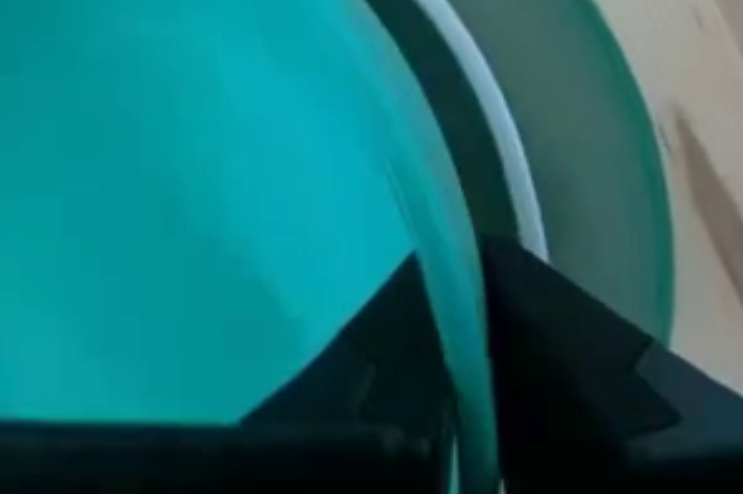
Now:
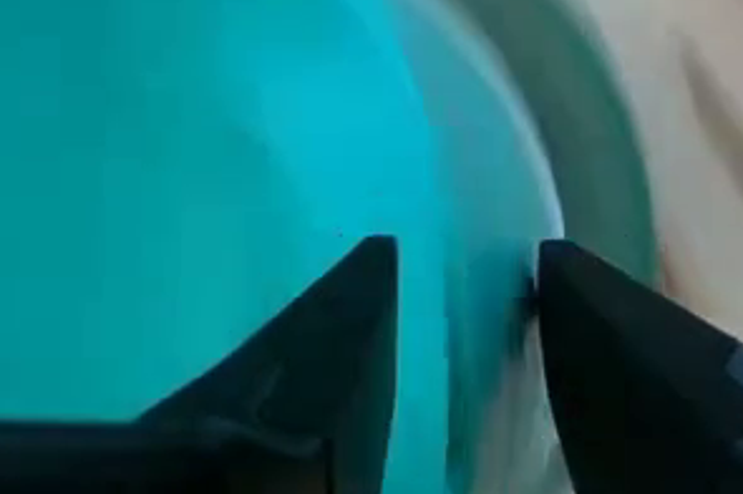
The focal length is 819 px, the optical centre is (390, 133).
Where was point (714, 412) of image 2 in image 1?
on the gripper
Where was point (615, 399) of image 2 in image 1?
on the gripper
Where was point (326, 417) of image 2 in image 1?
on the gripper
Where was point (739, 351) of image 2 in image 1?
on the gripper
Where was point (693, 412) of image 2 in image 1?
on the gripper
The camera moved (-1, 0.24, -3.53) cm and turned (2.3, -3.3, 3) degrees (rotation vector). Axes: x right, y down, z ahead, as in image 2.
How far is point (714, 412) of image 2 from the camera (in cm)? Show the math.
Same point in image 1: it moves with the camera, so can't triangulate
Depth by eye ≈ 6.1 cm
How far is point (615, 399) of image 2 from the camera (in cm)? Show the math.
Same point in image 1: it moves with the camera, so can't triangulate
Depth by eye ≈ 7.7 cm
